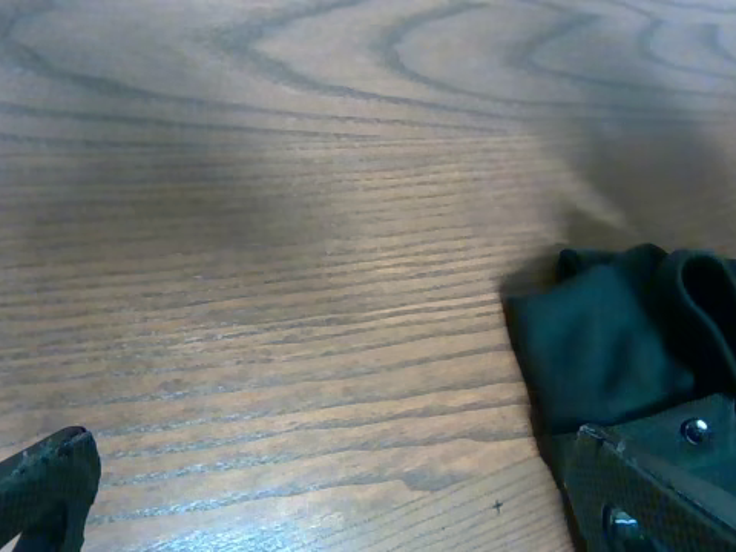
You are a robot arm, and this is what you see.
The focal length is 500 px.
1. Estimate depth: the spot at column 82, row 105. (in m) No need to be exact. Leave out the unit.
0.22
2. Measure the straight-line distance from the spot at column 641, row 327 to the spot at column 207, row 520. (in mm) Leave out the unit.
243
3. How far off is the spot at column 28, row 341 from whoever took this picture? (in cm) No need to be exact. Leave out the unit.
19
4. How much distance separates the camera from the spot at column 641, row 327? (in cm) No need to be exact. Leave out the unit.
28
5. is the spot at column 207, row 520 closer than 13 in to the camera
yes
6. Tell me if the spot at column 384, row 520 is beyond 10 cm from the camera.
yes
